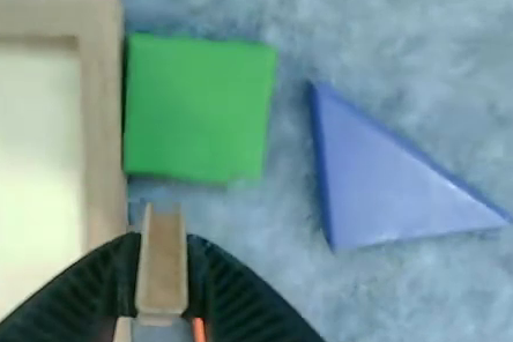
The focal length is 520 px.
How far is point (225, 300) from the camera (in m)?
0.10
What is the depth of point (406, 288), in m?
0.15
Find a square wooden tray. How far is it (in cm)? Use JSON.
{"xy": [101, 104], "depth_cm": 12.9}
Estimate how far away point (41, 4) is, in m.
0.12
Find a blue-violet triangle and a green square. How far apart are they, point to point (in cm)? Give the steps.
Blue-violet triangle: pixel (381, 177), depth ≈ 13.9 cm
Green square: pixel (199, 109), depth ≈ 12.9 cm
Offset in the image plane ≈ 5.2 cm
Depth offset = 13.9 - 12.9 = 1.0 cm
Straight-line distance = √(offset in the image plane² + depth offset²) = √(5.2² + 1.0²) = 5.3 cm
